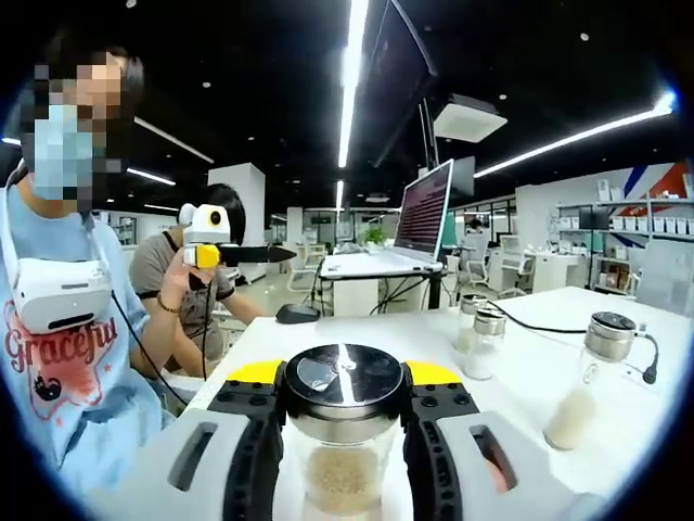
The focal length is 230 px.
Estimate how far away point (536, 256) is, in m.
2.411
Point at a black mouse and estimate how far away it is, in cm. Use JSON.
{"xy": [295, 315], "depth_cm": 47.8}
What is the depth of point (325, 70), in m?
1.816
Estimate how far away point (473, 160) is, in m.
1.499
